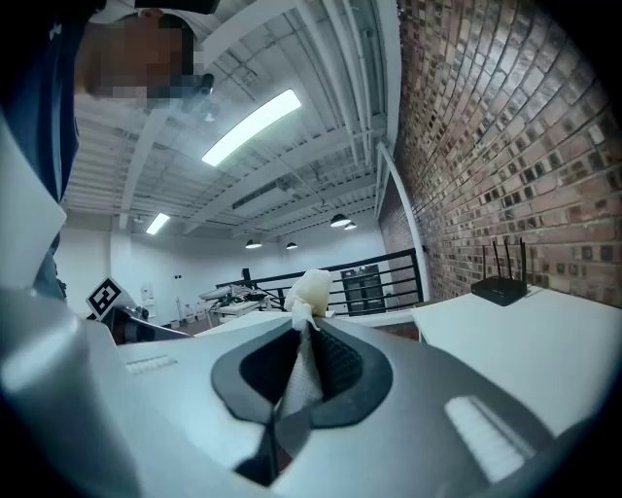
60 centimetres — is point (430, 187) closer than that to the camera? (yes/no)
No

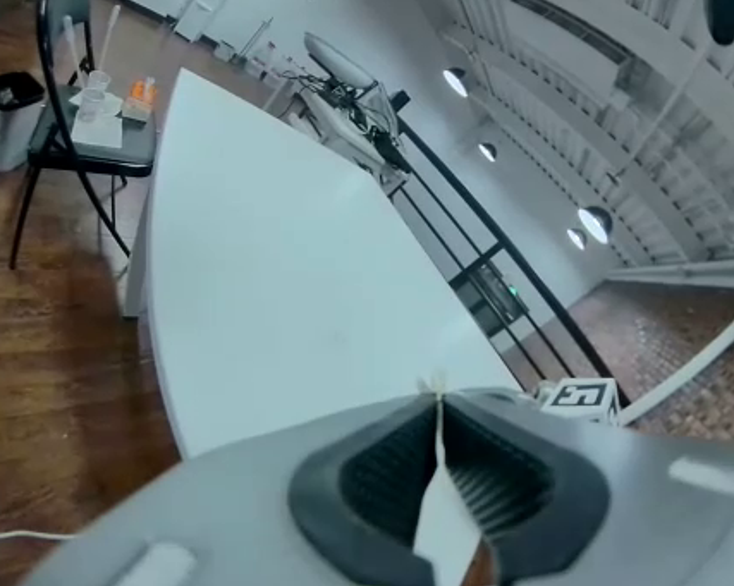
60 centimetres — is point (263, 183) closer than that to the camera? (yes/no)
Yes

